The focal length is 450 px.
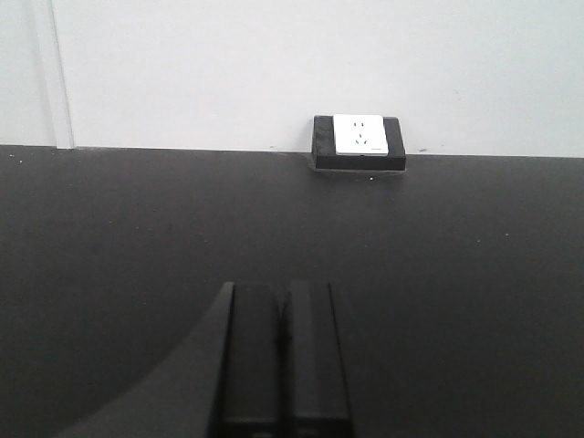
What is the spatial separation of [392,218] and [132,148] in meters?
0.490

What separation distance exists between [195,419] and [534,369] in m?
0.361

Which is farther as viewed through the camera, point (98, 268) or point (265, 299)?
point (98, 268)

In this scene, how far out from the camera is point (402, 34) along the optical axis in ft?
2.431

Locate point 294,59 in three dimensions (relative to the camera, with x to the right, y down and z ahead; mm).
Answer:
(23, -233, 756)

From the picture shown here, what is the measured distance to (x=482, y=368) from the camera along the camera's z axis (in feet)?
1.140

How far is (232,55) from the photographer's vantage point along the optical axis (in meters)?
0.751

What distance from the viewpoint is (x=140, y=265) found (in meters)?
0.464

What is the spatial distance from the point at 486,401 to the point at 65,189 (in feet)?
1.878

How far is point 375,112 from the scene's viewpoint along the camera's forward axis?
79.9cm

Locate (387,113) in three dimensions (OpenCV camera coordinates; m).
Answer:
(0.189, -0.151, 0.800)

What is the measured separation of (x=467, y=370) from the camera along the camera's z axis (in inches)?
13.58

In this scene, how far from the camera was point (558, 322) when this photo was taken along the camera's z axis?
40.1 centimetres

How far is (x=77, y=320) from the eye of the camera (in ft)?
1.260

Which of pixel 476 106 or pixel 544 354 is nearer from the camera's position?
pixel 544 354

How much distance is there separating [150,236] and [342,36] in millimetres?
456

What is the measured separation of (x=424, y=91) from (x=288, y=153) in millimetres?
259

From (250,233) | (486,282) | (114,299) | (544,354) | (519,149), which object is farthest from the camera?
(519,149)

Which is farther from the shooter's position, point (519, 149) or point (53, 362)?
point (519, 149)

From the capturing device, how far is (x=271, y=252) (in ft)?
1.635

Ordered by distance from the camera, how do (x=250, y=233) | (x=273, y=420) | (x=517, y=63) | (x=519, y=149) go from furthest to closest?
(x=519, y=149)
(x=517, y=63)
(x=250, y=233)
(x=273, y=420)

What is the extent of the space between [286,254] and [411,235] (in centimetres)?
15.9

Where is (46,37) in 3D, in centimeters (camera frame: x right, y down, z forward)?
(-37.0, -25.6, 72.3)
